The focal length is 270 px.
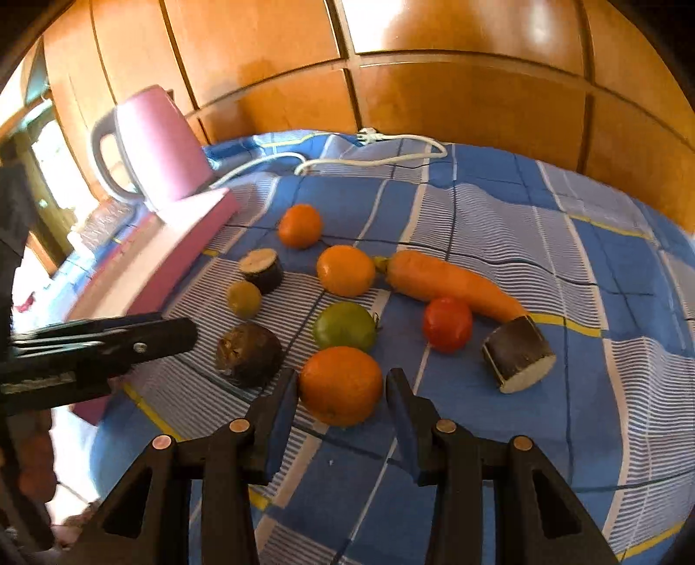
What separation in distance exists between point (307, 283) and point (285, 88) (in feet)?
1.356

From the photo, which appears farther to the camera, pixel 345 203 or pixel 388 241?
pixel 345 203

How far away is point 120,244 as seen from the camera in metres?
0.291

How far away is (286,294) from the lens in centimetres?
19.4

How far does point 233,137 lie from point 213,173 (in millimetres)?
142

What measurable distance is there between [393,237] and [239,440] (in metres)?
0.191

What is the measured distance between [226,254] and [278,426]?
0.207 m

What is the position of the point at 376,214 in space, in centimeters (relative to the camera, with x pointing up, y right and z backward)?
(8.3, 3.3, -24.1)

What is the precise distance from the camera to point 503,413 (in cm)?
11.0

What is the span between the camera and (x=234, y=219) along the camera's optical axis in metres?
0.292

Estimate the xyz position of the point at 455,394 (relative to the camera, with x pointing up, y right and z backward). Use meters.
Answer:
(-0.047, 0.059, -0.123)

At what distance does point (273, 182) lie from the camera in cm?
29.8

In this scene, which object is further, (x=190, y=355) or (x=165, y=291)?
(x=165, y=291)

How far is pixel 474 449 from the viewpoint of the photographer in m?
0.062

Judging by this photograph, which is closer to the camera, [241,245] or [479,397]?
[479,397]

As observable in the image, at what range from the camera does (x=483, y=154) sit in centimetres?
29.3

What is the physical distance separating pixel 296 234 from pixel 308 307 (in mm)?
67

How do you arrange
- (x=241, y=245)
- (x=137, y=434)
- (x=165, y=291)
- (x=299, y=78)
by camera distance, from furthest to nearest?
(x=299, y=78)
(x=241, y=245)
(x=165, y=291)
(x=137, y=434)

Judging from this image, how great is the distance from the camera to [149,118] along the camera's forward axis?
26.4 centimetres

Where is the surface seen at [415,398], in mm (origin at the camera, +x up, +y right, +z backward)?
(-35, 27, -91)

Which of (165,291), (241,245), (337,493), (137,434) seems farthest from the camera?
(241,245)

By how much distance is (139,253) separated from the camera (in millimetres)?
310

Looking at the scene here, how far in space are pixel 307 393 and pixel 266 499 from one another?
6.1cm
